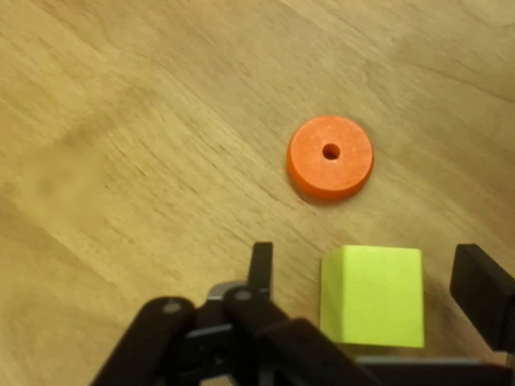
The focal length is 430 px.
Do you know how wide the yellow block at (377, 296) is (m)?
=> 0.040 metres
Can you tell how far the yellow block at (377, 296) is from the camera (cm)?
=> 15.0 centimetres
